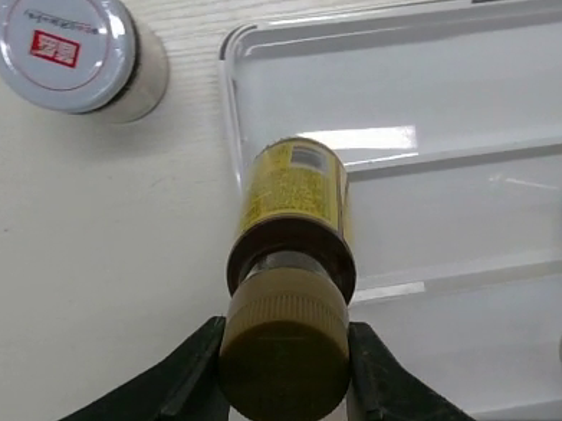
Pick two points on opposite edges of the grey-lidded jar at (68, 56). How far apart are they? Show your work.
Physical size ≈ 6.1 cm
Edge pixels: (26, 100), (122, 3)
Size in pixels = √((122 - 26)² + (100 - 3)²) = 136 px
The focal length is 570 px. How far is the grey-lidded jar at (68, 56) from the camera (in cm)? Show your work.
Depth = focal length × physical size / size in pixels = 570 × 6.1 / 136 = 25.6 cm
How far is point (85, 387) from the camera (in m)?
0.378
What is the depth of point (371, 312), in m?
0.374
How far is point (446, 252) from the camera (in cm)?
36.8
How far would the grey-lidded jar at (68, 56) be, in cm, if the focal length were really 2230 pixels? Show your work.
Depth = focal length × physical size / size in pixels = 2230 × 6.1 / 136 = 100.0 cm
